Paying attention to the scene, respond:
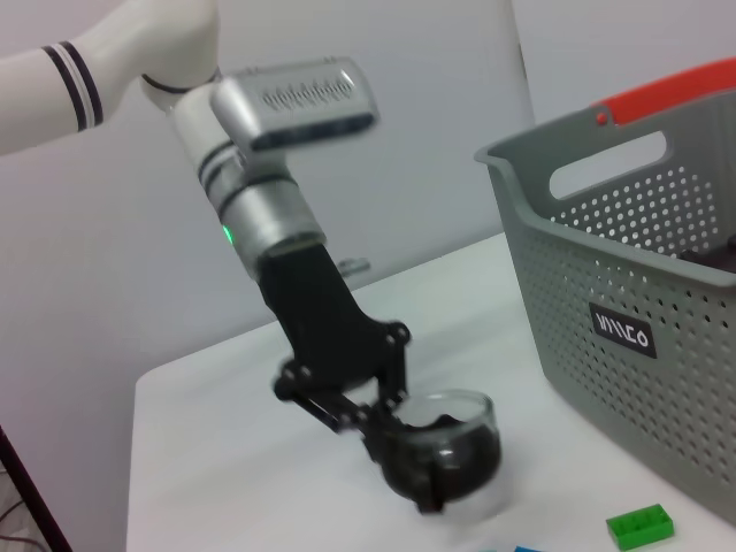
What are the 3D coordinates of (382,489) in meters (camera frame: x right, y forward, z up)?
(0.005, 0.509, -0.153)

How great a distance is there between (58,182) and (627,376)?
67.8 cm

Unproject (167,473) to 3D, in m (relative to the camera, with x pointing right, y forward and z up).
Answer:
(-0.185, 0.626, -0.173)

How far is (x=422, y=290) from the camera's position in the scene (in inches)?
33.09

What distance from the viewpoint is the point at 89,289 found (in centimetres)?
85.7

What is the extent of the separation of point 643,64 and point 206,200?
0.523 m

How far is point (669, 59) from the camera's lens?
0.689 meters

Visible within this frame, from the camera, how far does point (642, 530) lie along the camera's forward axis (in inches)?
15.14

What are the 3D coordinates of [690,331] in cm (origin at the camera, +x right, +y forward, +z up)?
(15.6, 34.8, -2.6)

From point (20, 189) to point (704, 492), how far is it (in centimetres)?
75.9

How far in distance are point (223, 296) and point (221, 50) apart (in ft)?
0.995

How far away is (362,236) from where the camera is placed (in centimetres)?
93.4

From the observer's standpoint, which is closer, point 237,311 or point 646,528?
point 646,528

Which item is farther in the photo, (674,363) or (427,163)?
(427,163)

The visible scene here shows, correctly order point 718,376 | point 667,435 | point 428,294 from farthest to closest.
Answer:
point 428,294
point 667,435
point 718,376

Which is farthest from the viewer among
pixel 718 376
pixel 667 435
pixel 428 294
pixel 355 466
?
pixel 428 294

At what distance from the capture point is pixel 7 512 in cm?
202.5

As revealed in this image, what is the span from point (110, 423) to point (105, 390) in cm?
4.7

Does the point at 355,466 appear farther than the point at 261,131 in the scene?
Yes

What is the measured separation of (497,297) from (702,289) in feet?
1.423

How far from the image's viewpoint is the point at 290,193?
1.538 feet

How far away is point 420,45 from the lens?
2.901 ft

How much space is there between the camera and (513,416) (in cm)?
54.1
